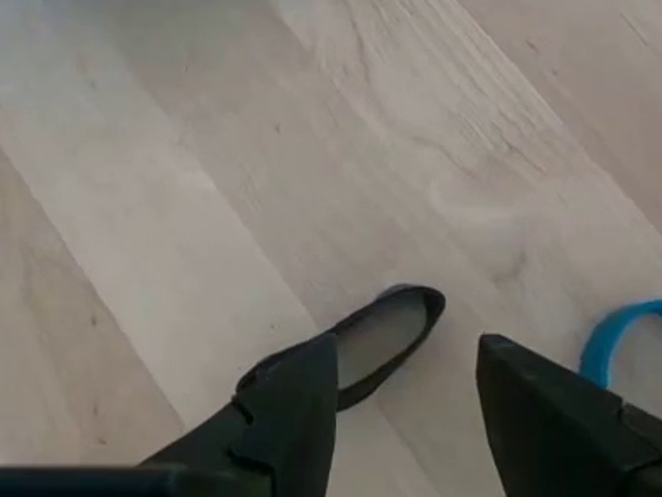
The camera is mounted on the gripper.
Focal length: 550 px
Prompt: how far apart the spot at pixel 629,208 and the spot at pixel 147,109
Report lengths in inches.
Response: Roughly 5.8 inches in a straight line.

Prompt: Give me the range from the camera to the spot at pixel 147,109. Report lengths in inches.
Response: Around 6.8 inches.

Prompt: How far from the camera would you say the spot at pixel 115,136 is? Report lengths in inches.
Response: 6.7 inches or so.

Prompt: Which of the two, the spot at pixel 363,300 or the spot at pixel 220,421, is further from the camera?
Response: Probably the spot at pixel 363,300.

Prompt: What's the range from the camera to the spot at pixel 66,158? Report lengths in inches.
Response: The depth is 6.7 inches.

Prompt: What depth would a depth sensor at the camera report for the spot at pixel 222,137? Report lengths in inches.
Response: Depth: 6.6 inches.

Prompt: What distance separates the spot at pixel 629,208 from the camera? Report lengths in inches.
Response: About 6.0 inches.

